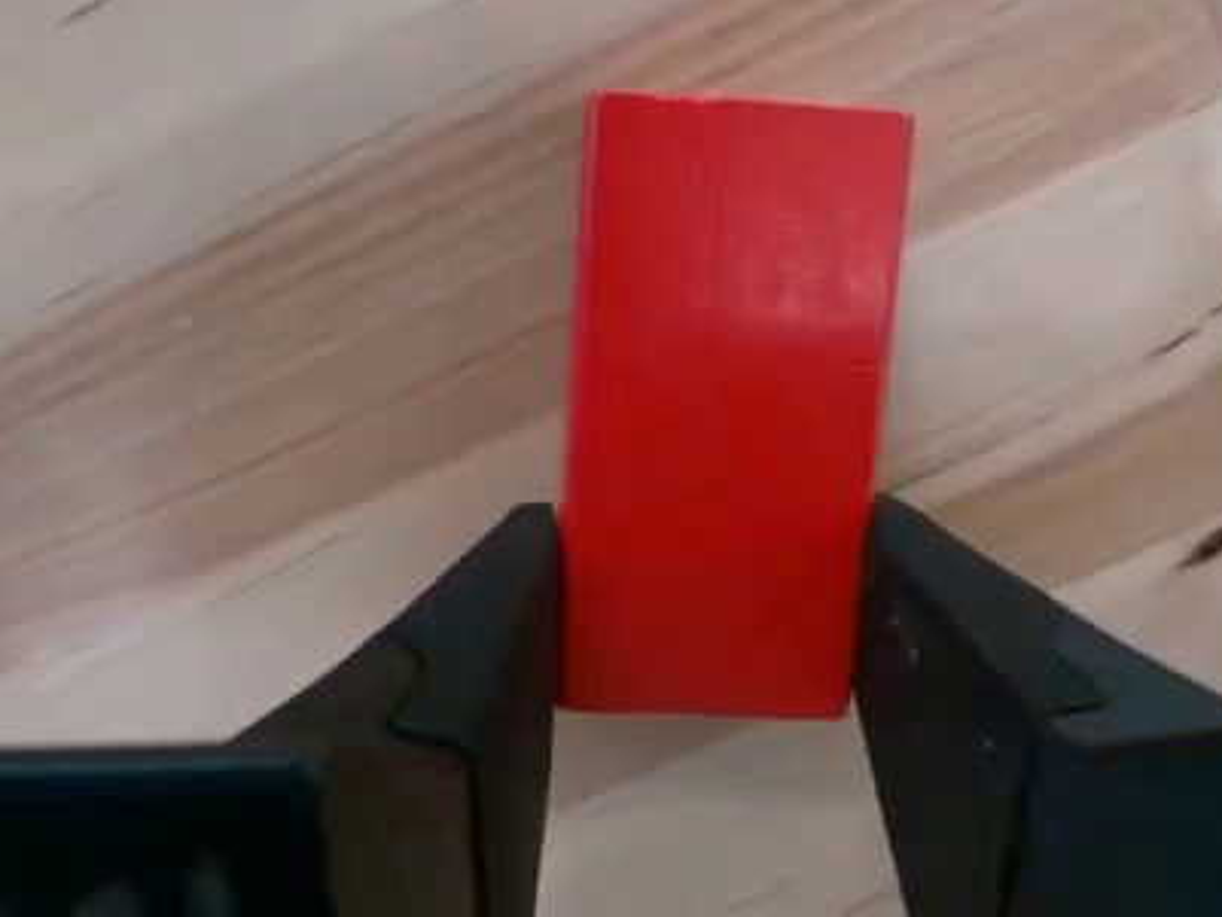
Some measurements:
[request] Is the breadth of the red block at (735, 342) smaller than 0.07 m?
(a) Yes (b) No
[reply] (a)
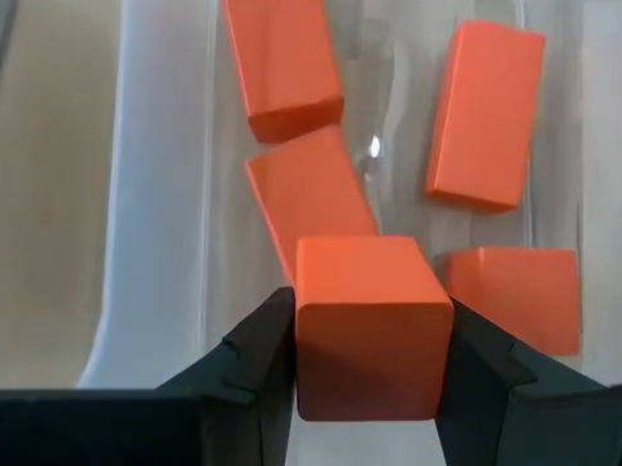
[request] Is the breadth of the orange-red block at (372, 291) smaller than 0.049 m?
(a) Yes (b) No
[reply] (a)
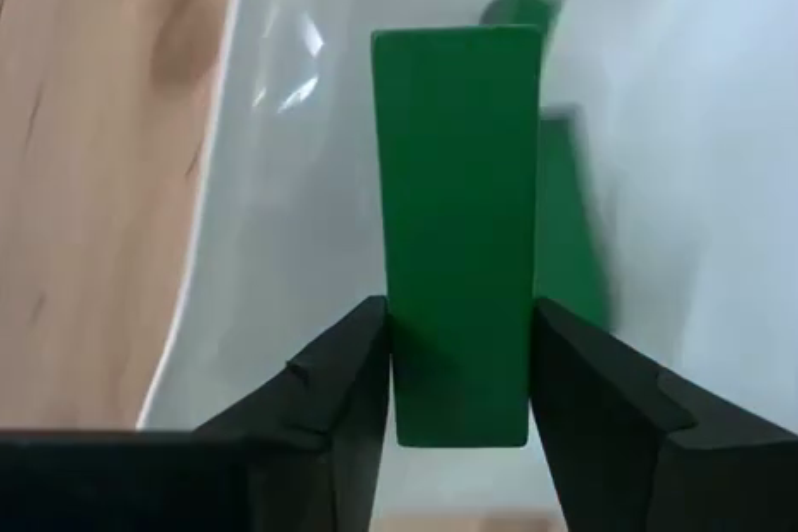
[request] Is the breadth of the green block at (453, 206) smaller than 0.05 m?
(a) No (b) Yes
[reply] (b)
